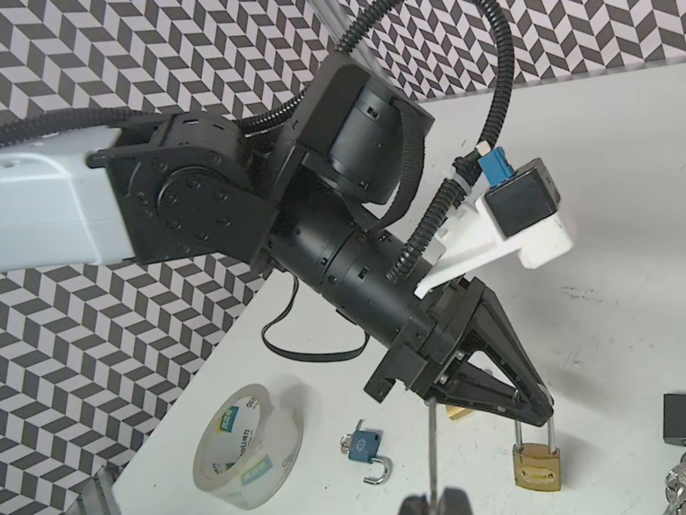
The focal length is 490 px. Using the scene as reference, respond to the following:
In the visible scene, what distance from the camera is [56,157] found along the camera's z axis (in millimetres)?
249

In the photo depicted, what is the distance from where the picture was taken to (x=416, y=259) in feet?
0.930

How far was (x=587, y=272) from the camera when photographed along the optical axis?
1.302ft

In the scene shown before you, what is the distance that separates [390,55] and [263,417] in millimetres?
586

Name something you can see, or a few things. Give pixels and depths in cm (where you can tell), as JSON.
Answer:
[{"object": "brass padlock", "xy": [540, 464], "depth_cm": 31.7}, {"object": "thin key", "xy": [432, 447]}]

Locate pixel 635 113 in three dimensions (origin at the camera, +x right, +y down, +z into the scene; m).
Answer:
(0.304, -0.139, 0.462)

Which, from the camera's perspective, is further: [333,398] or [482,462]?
[333,398]

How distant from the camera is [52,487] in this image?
74.2 cm

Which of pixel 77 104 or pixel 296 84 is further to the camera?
pixel 296 84

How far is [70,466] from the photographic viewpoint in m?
0.751

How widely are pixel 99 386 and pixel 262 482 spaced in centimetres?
38.3

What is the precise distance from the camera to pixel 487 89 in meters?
0.717

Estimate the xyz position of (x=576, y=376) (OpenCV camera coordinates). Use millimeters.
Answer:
(178, 85, 348)

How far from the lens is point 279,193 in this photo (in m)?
0.270

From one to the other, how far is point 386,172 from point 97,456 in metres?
0.694

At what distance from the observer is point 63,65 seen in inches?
27.36

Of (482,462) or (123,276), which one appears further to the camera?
(123,276)

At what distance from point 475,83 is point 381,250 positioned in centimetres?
53.1
